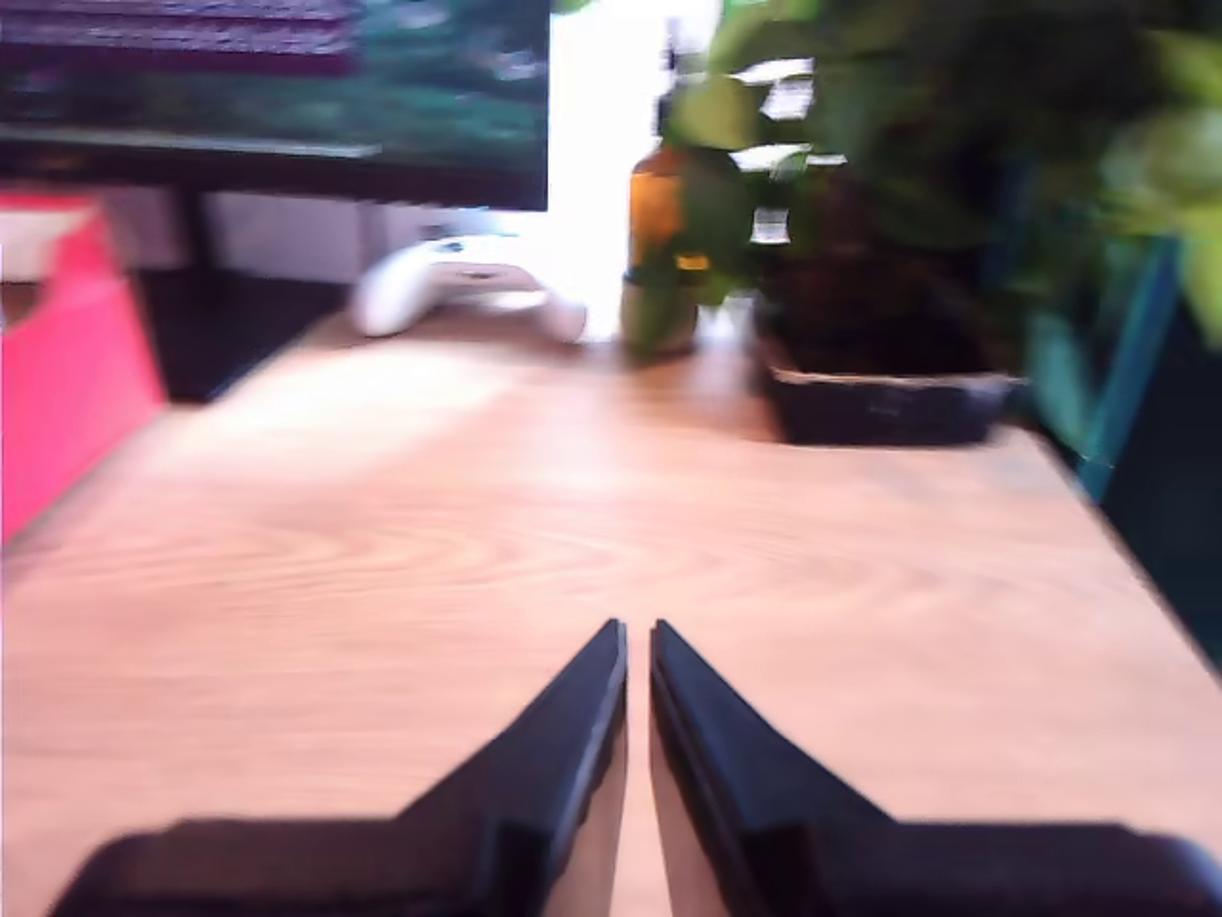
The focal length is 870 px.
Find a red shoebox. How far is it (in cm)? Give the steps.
Position in the image: (83, 386)
Edge pixels: (80, 196), (84, 473)
Apparent size = √((84 - 80)² + (473 - 196)²) = 277 px
True size ≈ 12.9 cm
Distance = focal length × true size / apparent size = 870 × 12.9 / 277 = 40.5 cm
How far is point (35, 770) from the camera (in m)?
0.272
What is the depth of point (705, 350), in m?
0.554
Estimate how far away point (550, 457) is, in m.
0.438
